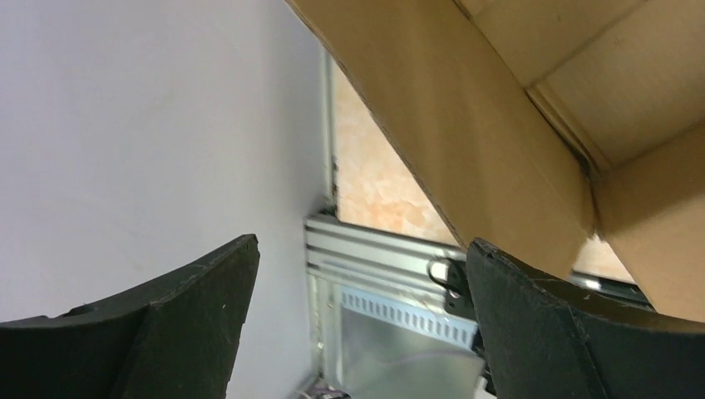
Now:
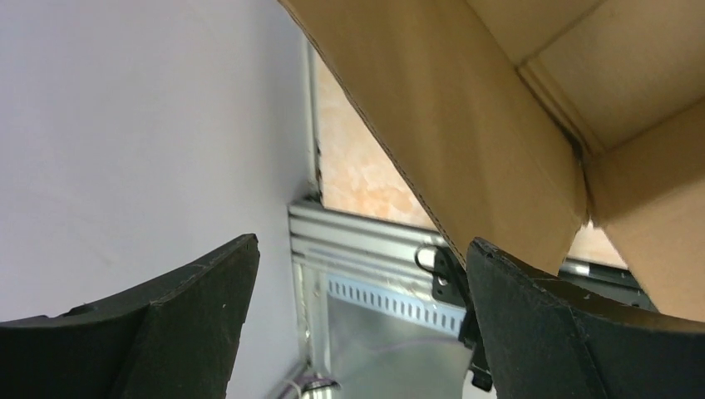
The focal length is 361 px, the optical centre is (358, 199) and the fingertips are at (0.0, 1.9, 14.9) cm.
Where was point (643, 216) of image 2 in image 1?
[647, 230]
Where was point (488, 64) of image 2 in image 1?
[498, 87]
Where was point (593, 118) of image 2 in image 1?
[599, 136]
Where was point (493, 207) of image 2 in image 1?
[503, 220]
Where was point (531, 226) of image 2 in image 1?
[540, 239]
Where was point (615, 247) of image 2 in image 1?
[621, 260]
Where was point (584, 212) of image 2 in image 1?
[590, 226]
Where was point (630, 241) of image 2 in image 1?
[635, 254]
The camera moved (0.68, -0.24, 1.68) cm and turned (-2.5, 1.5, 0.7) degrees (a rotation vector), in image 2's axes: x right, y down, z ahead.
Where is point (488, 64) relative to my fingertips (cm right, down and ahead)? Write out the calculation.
Same point in image 1: (498, 87)
Lens distortion: small
With the camera's turn undone = (498, 87) rotated by (2.5, -1.5, -0.7) degrees = (488, 69)
Parallax in y = 69 - 64 = 5 px, too small to triangulate
Depth ≈ 27.3 cm
Right of the camera = (x - centre x) × depth / focal length = (488 - 358) × 27.3 / 361 = 9.8 cm
Down from the camera = (y - centre y) × depth / focal length = (64 - 199) × 27.3 / 361 = -10.2 cm
Offset = (right, down, depth) - fingertips = (9.8, -10.2, 27.3) - (0.0, 1.9, 14.9) = (9.8, -12.1, 12.4) cm
Between the fingers? no
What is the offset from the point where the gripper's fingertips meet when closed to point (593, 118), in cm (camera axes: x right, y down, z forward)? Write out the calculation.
Same point in image 1: (599, 136)
Lens distortion: small
With the camera's turn undone = (599, 136) rotated by (2.5, -1.5, -0.7) degrees = (587, 118)
Parallax in x = 587 - 593 = -6 px, too small to triangulate
Depth ≈ 30.2 cm
Right of the camera ≈ 19.9 cm
Down from the camera ≈ -6.9 cm
Offset = (right, down, depth) - fingertips = (19.9, -6.9, 30.2) - (0.0, 1.9, 14.9) = (19.9, -8.8, 15.3) cm
Between the fingers? no
